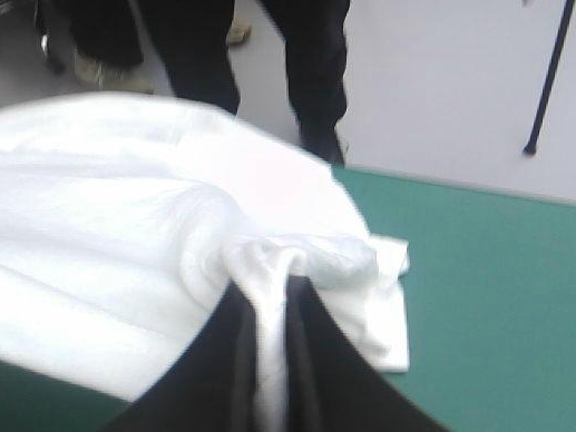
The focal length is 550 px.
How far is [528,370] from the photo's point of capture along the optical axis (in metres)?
0.40

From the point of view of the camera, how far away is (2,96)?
1.63 meters

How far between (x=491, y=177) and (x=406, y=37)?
556 mm

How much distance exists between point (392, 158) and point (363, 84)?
27.5cm

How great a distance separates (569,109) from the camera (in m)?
1.53

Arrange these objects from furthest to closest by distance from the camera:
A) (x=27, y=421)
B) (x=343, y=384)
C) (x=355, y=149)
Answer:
(x=355, y=149), (x=27, y=421), (x=343, y=384)

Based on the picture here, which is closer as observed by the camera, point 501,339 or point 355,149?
point 501,339

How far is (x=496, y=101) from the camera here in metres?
1.56

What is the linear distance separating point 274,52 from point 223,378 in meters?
1.59

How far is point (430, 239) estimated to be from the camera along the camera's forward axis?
45.3 centimetres

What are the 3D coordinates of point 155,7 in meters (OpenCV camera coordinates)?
(-0.222, -0.350, 0.891)

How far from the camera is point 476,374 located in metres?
0.40

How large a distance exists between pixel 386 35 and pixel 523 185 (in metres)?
0.64

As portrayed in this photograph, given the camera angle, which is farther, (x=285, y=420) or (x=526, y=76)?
(x=526, y=76)

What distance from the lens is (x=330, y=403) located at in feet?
0.25

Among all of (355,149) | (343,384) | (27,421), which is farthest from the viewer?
(355,149)

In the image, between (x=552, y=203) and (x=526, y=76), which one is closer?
(x=552, y=203)

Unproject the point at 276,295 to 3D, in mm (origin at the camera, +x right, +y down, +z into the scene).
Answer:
(-2, 15, 108)

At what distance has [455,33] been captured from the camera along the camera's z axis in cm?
170.9

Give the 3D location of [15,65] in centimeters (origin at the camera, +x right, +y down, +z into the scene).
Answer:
(-86.5, -47.8, 169.0)

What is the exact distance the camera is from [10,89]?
64.67 inches

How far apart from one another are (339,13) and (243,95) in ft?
2.12

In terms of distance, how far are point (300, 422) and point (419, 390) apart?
343 millimetres
